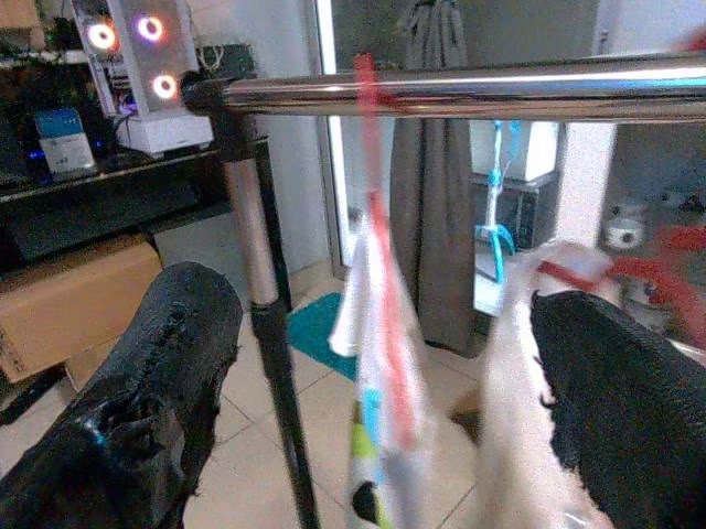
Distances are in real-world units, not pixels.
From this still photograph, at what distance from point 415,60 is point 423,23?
0.079m

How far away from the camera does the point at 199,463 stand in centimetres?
7.4

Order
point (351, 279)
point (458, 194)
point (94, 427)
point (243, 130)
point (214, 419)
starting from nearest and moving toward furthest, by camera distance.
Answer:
1. point (94, 427)
2. point (214, 419)
3. point (243, 130)
4. point (351, 279)
5. point (458, 194)

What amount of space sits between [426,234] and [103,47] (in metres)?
0.956

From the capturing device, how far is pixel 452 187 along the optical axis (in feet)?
3.575

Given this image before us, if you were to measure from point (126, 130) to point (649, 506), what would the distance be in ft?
4.645

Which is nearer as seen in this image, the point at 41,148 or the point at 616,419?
the point at 616,419

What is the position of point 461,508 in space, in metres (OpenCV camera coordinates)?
(0.232, 0.534, 0.955)

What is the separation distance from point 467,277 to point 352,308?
796 millimetres

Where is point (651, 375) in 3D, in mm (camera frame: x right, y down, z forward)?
(45, 17, 67)

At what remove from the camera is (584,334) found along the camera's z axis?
82 millimetres

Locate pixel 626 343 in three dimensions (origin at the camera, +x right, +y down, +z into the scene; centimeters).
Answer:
(4.5, 1.4, 7.3)

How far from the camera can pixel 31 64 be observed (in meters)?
1.106

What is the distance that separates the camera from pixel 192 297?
83mm

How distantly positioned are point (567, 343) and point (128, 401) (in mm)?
77

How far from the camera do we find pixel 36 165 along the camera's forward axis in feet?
3.860

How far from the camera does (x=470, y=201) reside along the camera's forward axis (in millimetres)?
1086

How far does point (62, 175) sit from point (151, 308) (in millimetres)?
1294

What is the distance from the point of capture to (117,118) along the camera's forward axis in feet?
3.987

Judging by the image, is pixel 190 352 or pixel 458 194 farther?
pixel 458 194

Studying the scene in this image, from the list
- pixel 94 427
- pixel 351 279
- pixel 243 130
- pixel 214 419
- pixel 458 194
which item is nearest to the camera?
pixel 94 427

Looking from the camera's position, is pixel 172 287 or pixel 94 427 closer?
pixel 94 427

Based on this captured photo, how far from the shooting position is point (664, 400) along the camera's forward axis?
0.063m
